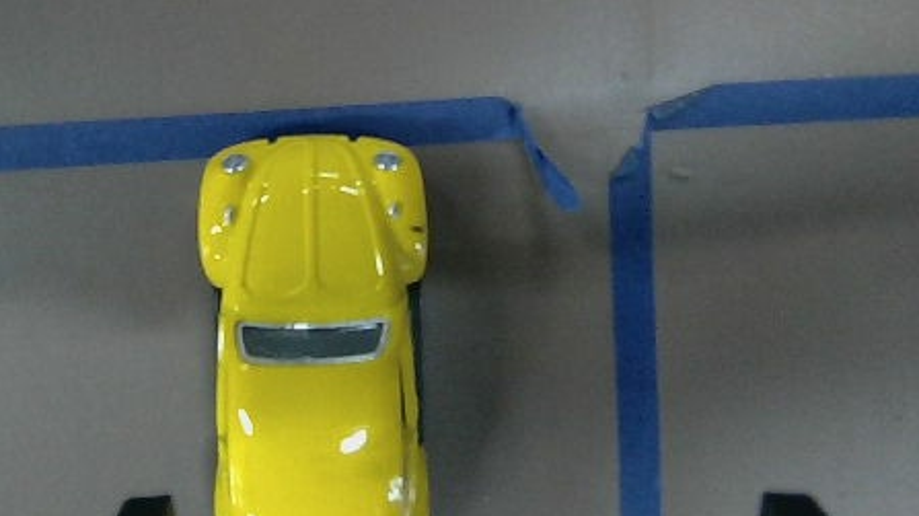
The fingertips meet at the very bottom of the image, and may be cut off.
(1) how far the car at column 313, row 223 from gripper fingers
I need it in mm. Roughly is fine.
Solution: 66
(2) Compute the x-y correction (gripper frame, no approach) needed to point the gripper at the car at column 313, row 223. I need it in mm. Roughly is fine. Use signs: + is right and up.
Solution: (-30, 42)
